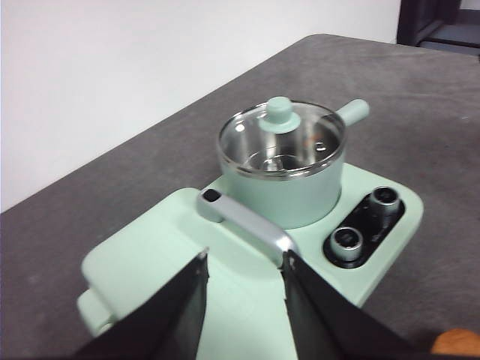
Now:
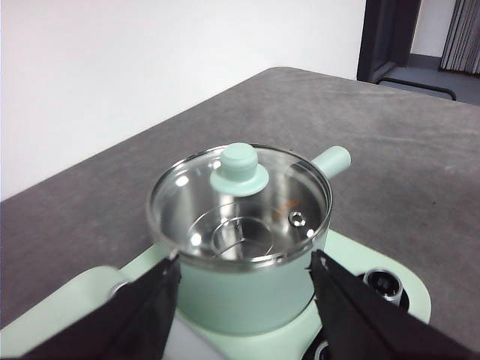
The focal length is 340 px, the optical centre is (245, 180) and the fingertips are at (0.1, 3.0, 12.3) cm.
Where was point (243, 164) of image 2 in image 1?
[282, 110]
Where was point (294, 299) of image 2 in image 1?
[318, 204]
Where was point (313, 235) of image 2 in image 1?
[330, 156]
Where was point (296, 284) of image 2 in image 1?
[319, 192]
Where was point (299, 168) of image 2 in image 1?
[323, 115]
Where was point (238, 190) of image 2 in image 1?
[279, 129]
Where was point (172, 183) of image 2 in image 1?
[233, 128]
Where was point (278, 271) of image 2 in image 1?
[306, 179]
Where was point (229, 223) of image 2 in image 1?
[272, 160]
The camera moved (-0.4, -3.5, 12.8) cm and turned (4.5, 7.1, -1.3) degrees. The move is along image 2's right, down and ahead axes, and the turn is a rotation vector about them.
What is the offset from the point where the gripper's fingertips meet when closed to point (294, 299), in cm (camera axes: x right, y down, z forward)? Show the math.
Same point in image 1: (318, 204)
Lens distortion: small
With the camera's turn undone = (318, 204) rotated by (-4.5, -7.1, 1.3) degrees = (274, 232)
Parallax in y = 232 - 299 = -67 px
Pixels from centre = 232 - 180 = 52 px
Depth = (focal length * move down - pixels from centre * move ahead) / parallax = (340 * (-3.5) - 52 * 12.8) / (-67) = (-1190 - 665.6) / (-67) = -1855.6 / (-67) = 27.7 cm
Right of the camera = (x - centre x) * depth / focal length = (294 - 245) * 27.7 / 340 = 4.0 cm
Down from the camera = (y - centre y) * depth / focal length = (299 - 180) * 27.7 / 340 = 9.7 cm
From the fingertips = (right, down, depth) - fingertips = (4.0, 9.7, 27.7) - (0.1, 3.0, 12.3) = (3.9, 6.7, 15.4) cm
Would the fingertips close on that exact spot? no
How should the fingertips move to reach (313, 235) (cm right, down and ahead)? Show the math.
Same point in image 1: (330, 156)
Lens distortion: small
With the camera's turn undone = (330, 156) rotated by (-4.5, -7.1, 1.3) degrees = (286, 184)
Parallax in y = 184 - 235 = -51 px
Pixels from centre = 184 - 180 = 4 px
Depth = (focal length * move down - pixels from centre * move ahead) / parallax = (340 * (-3.5) - 4 * 12.8) / (-51) = (-1190 - 51.2) / (-51) = -1241.2 / (-51) = 24.3 cm
Right of the camera = (x - centre x) * depth / focal length = (313 - 245) * 24.3 / 340 = 4.9 cm
Down from the camera = (y - centre y) * depth / focal length = (235 - 180) * 24.3 / 340 = 3.9 cm
From the fingertips = (right, down, depth) - fingertips = (4.9, 3.9, 24.3) - (0.1, 3.0, 12.3) = (4.8, 0.9, 12.0) cm
Would the fingertips close on that exact spot? no
